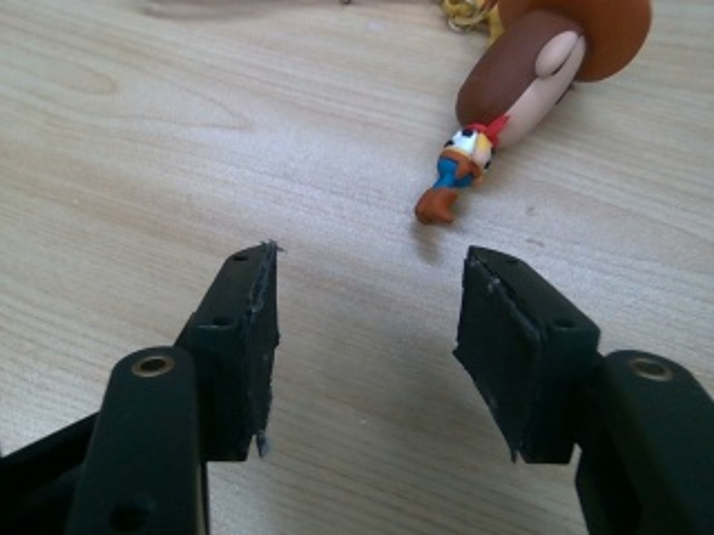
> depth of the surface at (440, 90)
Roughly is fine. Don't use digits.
one hundred forty-nine millimetres
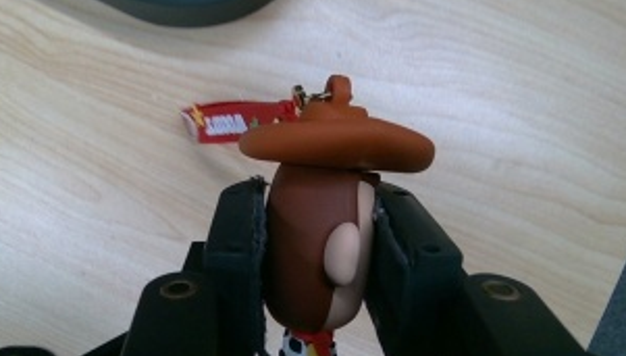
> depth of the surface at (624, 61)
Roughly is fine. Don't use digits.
two hundred sixty-five millimetres
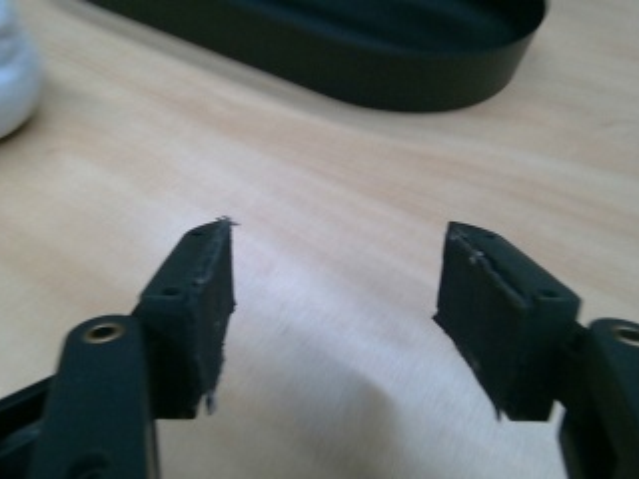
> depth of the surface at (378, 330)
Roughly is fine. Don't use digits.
one hundred thirty-seven millimetres
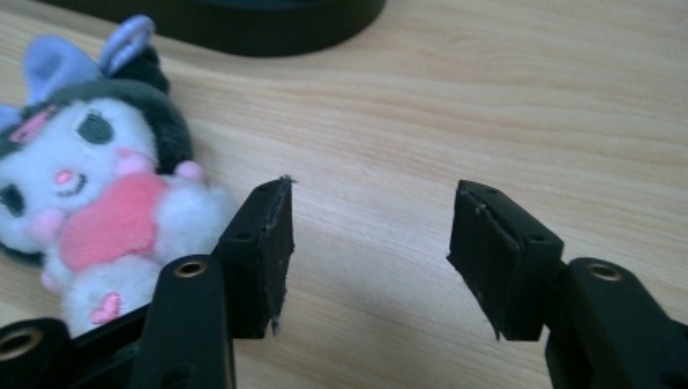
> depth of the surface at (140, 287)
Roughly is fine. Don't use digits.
eighty-one millimetres
